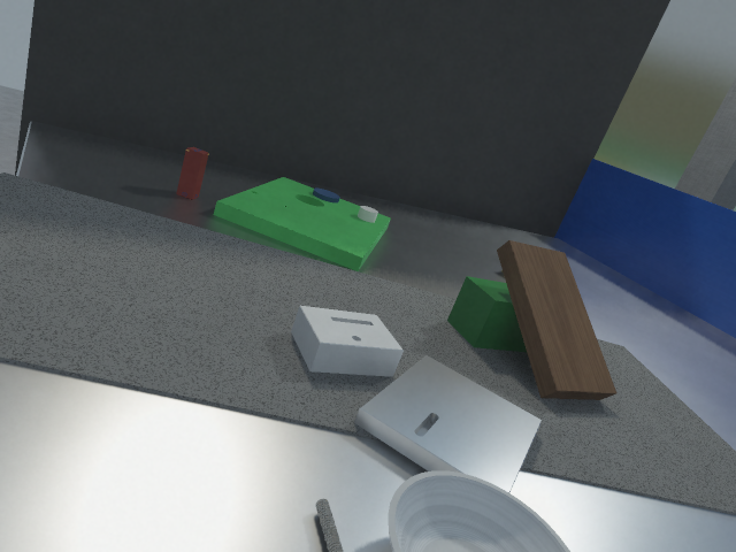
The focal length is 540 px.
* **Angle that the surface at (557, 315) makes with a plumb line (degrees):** 56
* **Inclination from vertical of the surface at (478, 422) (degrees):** 90
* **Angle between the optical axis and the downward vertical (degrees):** 70
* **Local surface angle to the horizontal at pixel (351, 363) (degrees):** 90
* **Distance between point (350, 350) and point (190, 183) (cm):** 32.0
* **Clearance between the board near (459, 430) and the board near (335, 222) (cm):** 17.2
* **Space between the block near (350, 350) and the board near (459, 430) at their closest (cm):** 0.8
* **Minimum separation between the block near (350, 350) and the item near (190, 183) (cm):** 26.5
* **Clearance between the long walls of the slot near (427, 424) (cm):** 0.6
